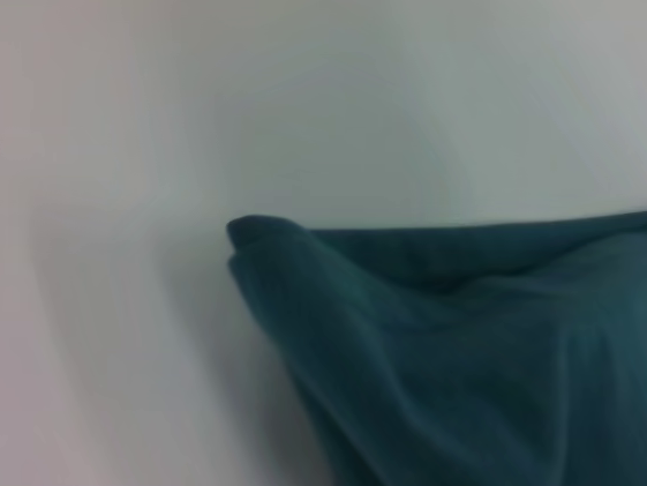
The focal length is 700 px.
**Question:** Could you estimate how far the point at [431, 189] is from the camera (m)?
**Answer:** Maybe 0.277 metres.

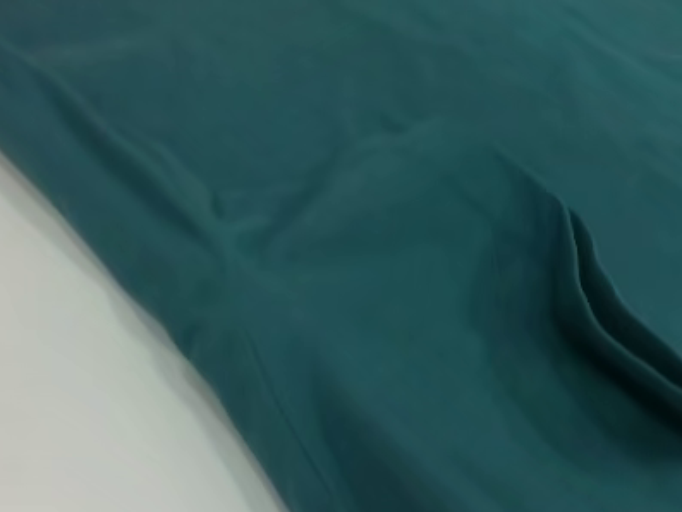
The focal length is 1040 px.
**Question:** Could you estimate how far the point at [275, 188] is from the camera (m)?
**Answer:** Maybe 0.365 metres.

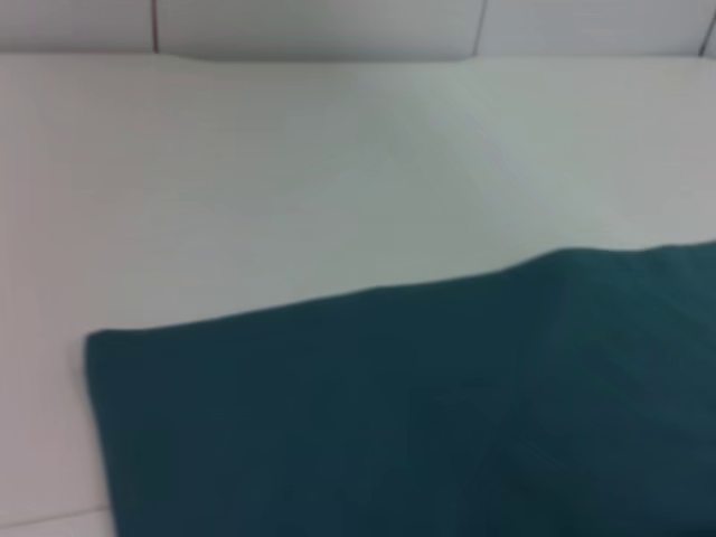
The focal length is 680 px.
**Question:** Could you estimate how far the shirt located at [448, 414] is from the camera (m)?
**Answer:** Maybe 0.347 metres.

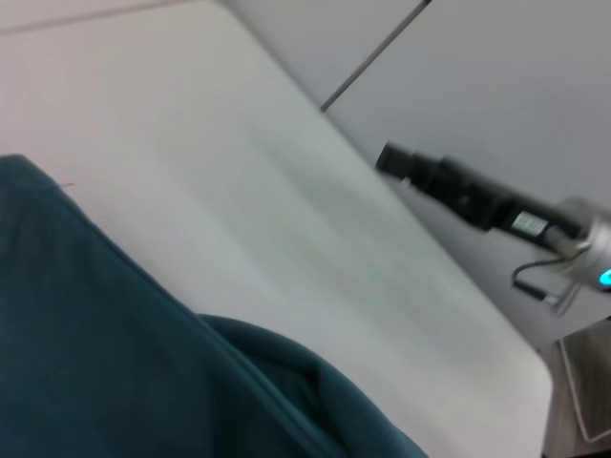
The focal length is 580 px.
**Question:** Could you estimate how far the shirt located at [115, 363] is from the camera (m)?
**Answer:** Maybe 0.348 metres.

